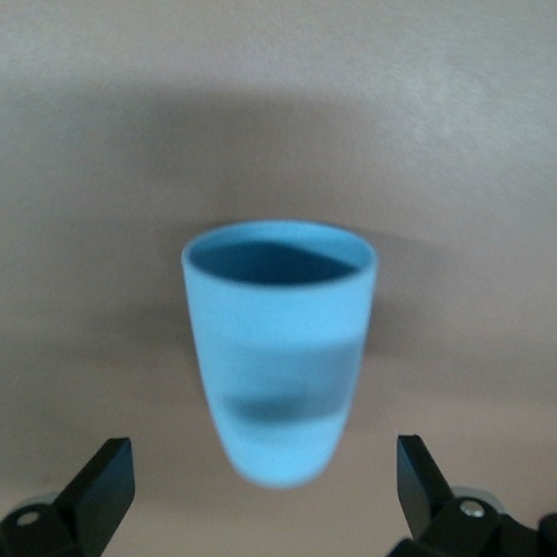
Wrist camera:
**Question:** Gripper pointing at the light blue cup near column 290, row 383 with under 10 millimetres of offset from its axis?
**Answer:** No.

